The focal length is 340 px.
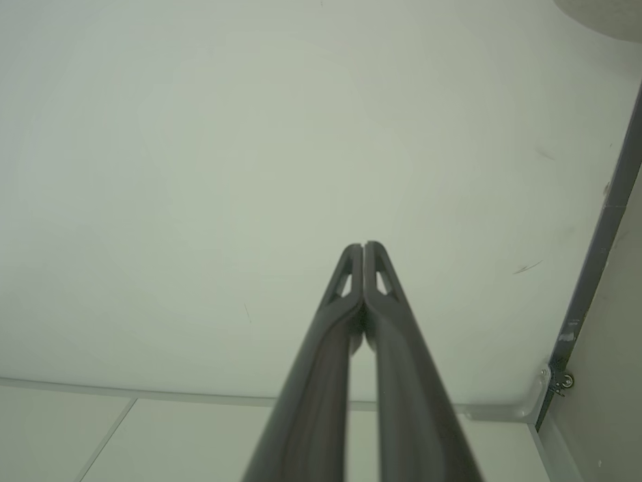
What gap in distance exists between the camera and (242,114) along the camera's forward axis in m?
0.691

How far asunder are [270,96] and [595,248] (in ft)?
2.570

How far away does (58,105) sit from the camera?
724 millimetres

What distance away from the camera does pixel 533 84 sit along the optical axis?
60.5 centimetres

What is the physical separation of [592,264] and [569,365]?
31.9cm

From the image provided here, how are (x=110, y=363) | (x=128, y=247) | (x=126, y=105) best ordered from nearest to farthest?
1. (x=126, y=105)
2. (x=128, y=247)
3. (x=110, y=363)

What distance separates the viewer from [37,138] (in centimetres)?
76.2

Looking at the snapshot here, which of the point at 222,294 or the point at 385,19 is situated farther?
the point at 222,294

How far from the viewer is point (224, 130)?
71.0 cm

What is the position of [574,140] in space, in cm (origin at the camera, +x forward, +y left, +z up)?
(63.7, -50.2, 20.0)

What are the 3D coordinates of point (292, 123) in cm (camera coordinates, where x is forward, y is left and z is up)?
(69.0, 5.3, 23.0)

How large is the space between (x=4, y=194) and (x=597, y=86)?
50.61 inches

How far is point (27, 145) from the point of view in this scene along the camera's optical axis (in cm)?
77.2

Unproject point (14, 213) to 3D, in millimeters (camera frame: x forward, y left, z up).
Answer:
(857, 738, 65)

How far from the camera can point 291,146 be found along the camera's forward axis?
711mm

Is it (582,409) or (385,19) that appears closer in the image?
(385,19)

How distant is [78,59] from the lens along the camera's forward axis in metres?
0.679

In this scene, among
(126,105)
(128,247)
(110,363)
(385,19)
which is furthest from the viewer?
(110,363)

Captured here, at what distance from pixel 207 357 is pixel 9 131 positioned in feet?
2.337

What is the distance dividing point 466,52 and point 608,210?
46.1cm

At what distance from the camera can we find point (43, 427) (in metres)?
0.999

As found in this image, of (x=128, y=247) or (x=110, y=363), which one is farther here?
(x=110, y=363)

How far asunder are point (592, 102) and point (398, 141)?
36.7 cm
